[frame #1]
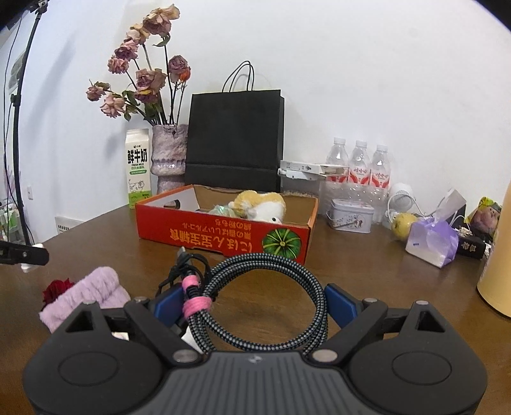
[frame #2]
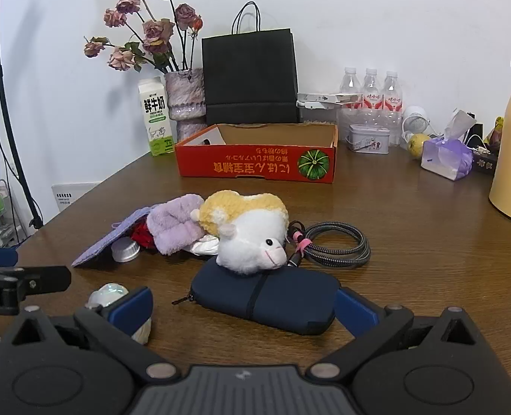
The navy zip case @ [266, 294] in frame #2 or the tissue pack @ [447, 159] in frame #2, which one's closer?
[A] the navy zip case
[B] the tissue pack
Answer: A
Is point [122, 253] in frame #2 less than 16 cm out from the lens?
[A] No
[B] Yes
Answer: A
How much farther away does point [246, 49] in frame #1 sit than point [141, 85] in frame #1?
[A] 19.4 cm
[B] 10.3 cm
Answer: B
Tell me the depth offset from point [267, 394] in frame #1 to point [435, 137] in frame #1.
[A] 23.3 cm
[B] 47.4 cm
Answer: B
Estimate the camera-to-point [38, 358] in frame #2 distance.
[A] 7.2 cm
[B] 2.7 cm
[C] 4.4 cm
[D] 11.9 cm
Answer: C
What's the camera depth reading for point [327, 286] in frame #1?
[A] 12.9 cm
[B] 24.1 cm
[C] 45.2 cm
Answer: A
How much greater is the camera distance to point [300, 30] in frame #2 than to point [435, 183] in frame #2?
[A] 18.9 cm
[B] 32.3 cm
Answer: A
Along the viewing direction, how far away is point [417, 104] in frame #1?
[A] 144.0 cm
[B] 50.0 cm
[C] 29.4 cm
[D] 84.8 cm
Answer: B
